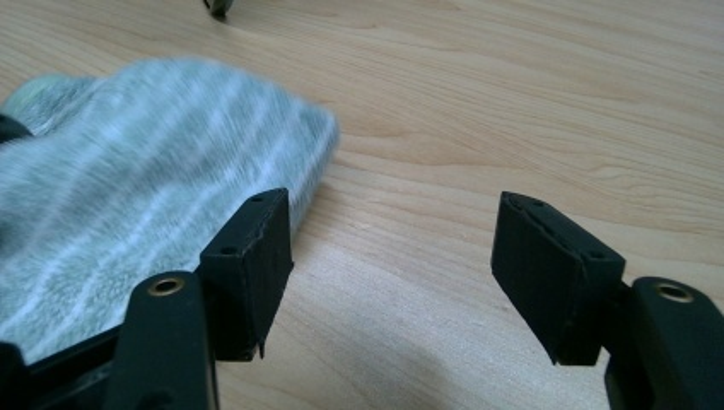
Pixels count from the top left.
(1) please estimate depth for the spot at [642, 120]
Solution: Somewhere near 0.217 m.
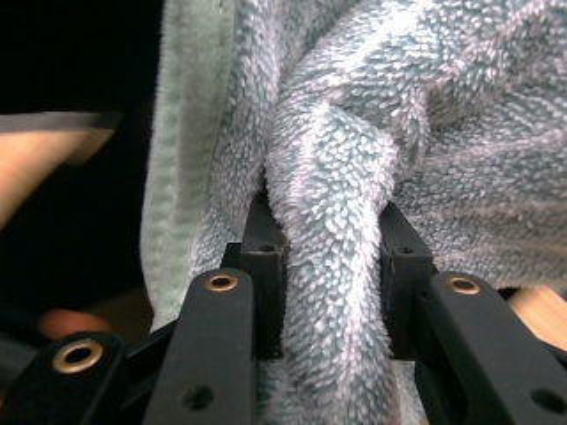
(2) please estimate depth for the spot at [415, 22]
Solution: Somewhere near 0.085 m.
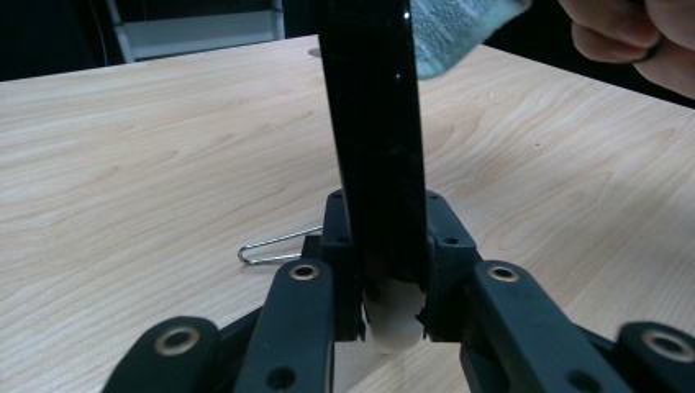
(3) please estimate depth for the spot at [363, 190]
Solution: Somewhere near 0.071 m.
